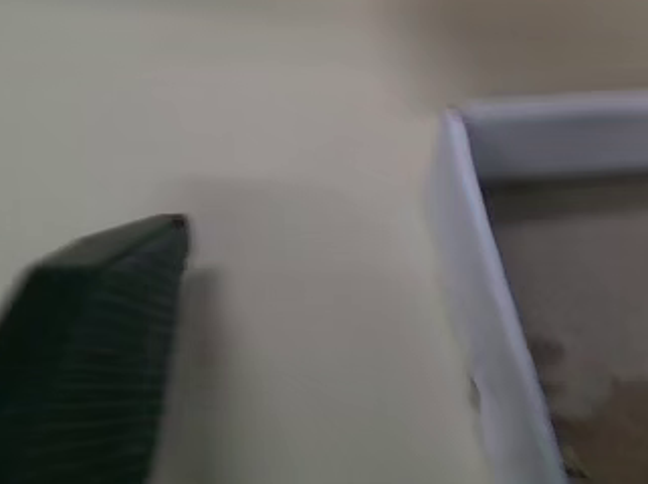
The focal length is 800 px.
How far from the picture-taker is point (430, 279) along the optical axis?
109 mm

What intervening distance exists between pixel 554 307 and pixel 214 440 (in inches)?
1.85

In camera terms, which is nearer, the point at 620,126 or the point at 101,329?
the point at 101,329

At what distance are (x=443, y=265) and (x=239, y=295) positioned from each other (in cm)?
2.7

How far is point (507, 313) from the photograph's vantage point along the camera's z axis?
0.293 feet

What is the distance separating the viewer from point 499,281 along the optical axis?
0.091 metres

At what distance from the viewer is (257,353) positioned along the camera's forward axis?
10.3 cm

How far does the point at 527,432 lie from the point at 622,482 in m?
0.021

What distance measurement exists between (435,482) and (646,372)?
0.105 ft

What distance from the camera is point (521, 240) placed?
0.360ft

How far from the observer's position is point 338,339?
105 mm

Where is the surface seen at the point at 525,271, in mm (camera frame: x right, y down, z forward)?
(28, 4, 108)

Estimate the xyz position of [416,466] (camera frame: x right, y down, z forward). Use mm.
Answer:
(12, 28, 99)

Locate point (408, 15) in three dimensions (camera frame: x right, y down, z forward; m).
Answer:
(0.014, -0.037, 0.125)

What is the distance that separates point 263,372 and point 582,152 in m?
0.052

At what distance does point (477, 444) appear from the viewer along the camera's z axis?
0.331 ft

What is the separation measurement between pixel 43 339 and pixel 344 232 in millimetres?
50

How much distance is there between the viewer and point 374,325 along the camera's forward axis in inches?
4.17

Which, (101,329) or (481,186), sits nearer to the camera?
(101,329)

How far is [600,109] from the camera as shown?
0.100 m
